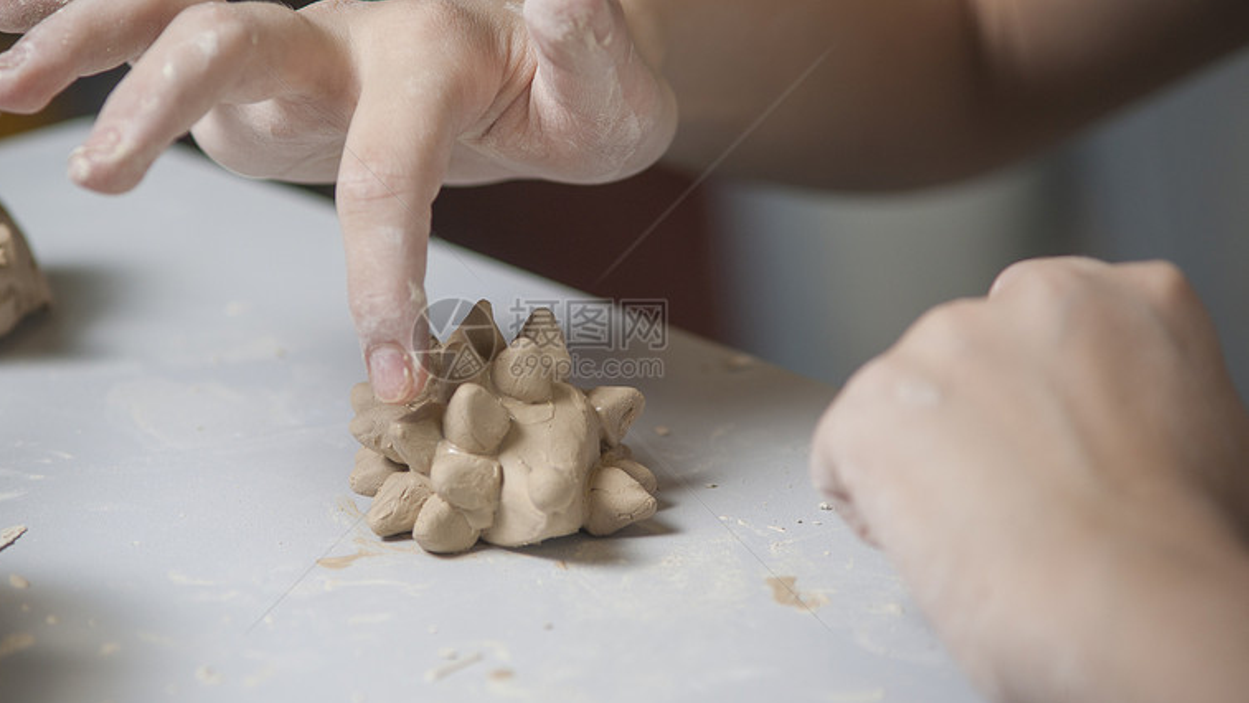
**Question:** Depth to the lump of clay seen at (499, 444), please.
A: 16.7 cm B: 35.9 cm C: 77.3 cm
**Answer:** B: 35.9 cm

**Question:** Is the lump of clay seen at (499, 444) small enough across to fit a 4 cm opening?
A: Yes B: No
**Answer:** B: No

